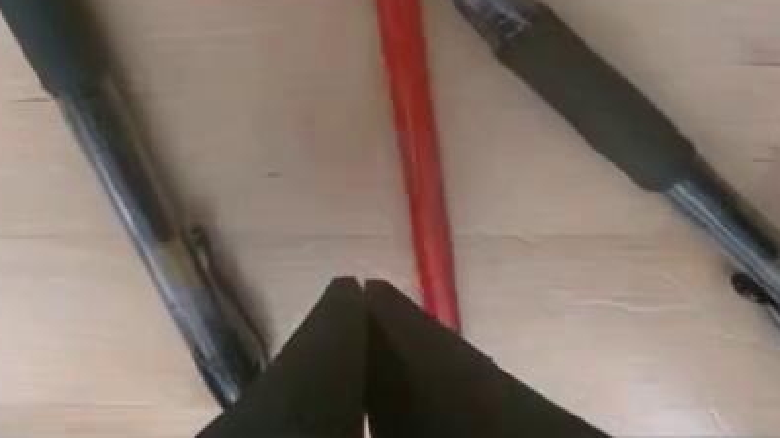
Q: How far off is the red pencil from whoever took this picture?
A: 116 millimetres
Q: width of the dark rubber grip sleeve at (546,55)?
A: 11 millimetres
